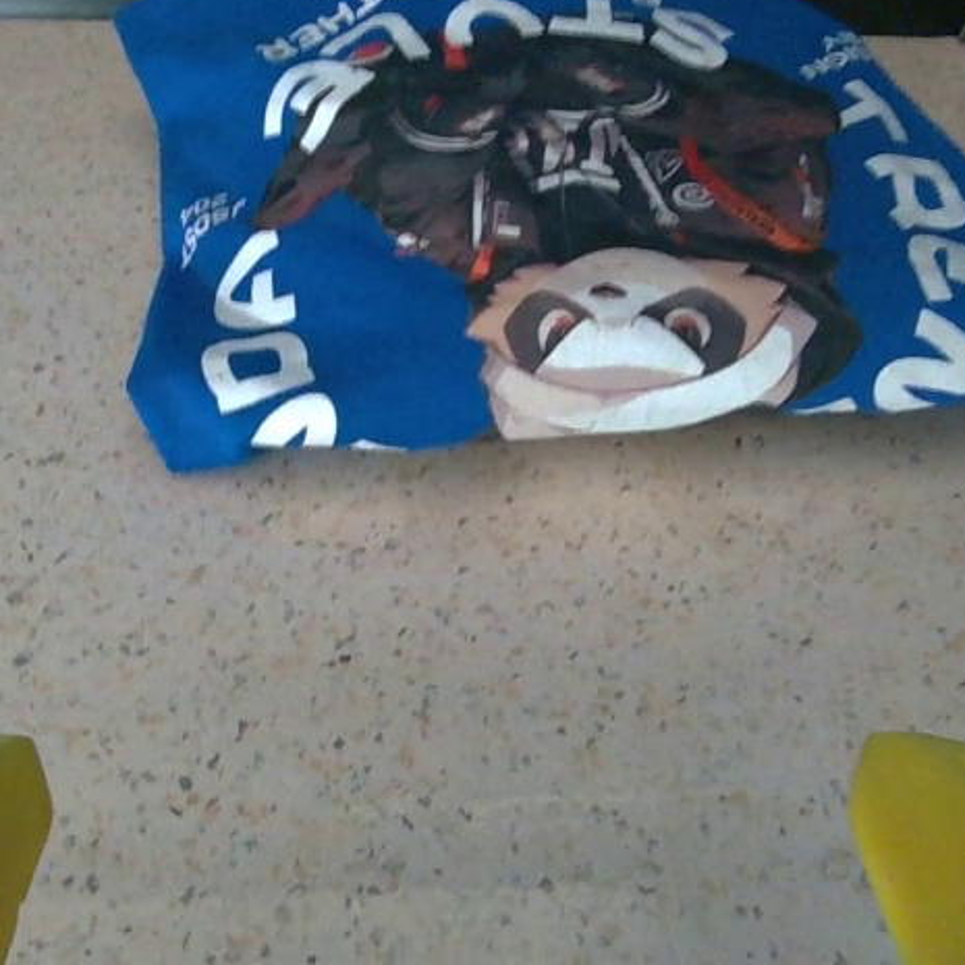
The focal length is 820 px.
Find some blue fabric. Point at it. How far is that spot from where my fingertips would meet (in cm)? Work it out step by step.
Where the fingertips would meet: at (446, 777), depth ≈ 9.3 cm
Blue fabric: at (553, 229), depth ≈ 21.0 cm
Forward = object depth - fingertip depth = 21.0 - 9.3 = 11.7 cm
Right of the fingertips ≈ 2.9 cm
Down from the fingertips ≈ -9.8 cm
Distance = √(forward² + right² + down²) = √(11.7² + 2.9² + (-9.8)²) = 15.5 cm
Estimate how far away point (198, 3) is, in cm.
29.0
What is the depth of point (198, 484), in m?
0.22
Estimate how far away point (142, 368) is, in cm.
21.2
